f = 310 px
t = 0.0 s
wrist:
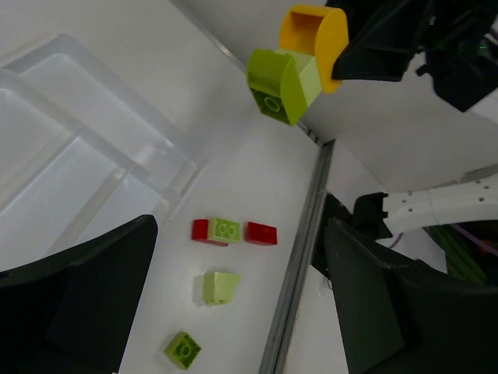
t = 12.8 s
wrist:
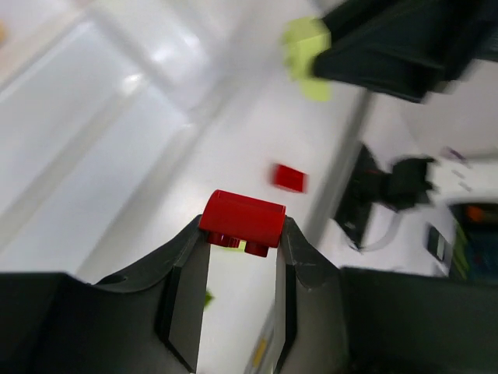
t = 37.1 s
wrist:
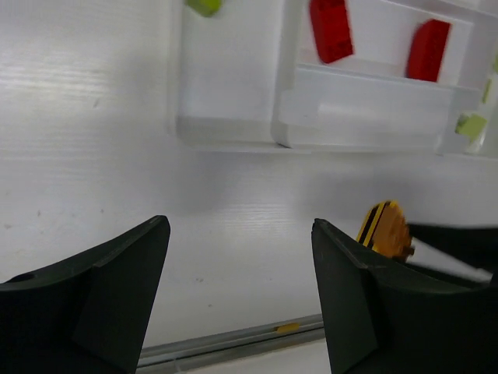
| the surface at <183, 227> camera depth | 32.5 cm |
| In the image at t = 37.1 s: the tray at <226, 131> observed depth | 30.8 cm |
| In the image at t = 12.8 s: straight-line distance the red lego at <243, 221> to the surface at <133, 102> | 26.7 cm |
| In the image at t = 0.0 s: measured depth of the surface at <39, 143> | 37.8 cm |
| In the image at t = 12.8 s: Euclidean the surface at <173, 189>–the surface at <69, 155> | 11.3 cm |
